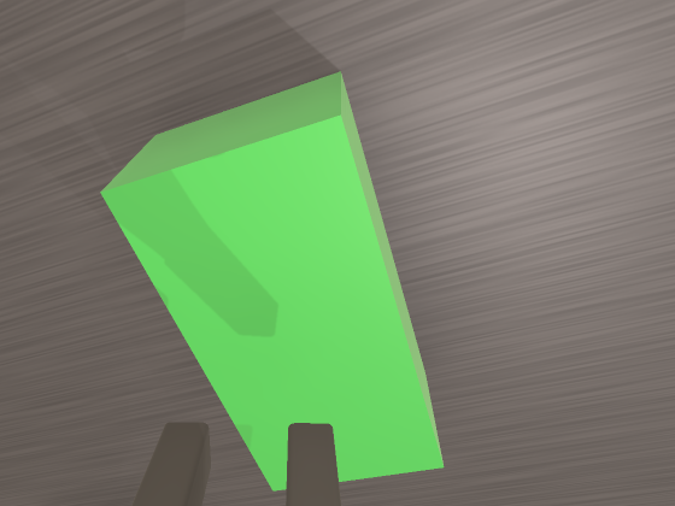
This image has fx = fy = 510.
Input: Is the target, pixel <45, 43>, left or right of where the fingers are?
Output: Left.
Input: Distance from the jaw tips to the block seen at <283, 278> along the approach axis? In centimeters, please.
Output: Roughly 2.6cm.
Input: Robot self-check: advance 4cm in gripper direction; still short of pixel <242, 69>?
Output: Yes.
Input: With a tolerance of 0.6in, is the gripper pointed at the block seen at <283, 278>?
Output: No.
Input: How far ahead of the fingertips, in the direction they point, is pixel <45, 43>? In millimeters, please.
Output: Roughly 58mm.
